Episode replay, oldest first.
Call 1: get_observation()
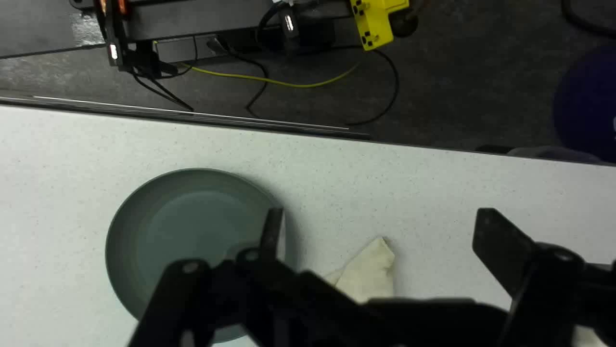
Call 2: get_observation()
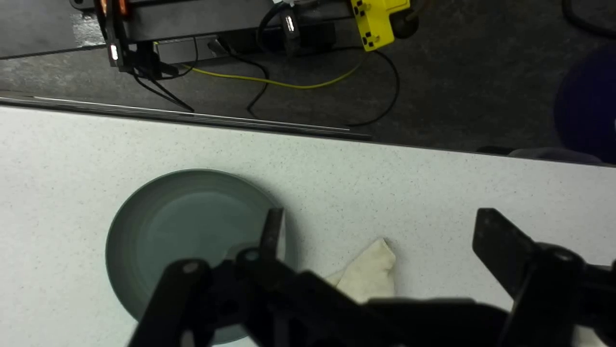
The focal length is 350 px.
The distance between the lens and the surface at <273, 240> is 5 inches.
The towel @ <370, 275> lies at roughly 19 inches from the camera.
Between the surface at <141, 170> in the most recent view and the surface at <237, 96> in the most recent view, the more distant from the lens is the surface at <237, 96> in the most recent view.
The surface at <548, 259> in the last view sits 4 inches from the camera.
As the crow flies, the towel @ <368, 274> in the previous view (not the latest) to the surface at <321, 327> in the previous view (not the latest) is 17 inches.
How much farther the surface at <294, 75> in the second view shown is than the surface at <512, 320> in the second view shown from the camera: 47 inches.
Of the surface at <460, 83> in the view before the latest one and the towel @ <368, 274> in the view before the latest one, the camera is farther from the surface at <460, 83> in the view before the latest one.
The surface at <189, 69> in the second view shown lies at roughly 48 inches from the camera.
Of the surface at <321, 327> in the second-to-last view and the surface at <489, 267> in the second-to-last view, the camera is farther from the surface at <489, 267> in the second-to-last view.
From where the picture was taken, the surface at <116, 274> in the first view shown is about 19 inches away.
